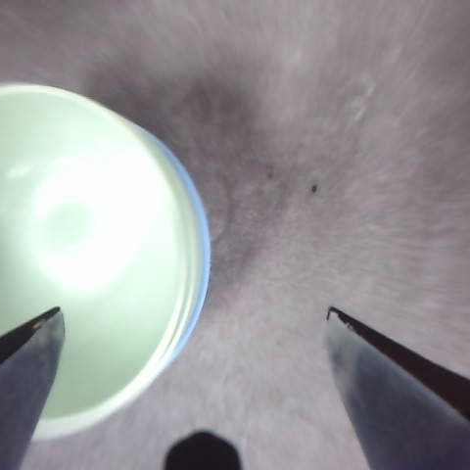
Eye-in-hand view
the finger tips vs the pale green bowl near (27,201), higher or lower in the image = lower
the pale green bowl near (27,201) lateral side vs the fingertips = left
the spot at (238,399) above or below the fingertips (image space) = below
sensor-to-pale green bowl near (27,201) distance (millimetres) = 247
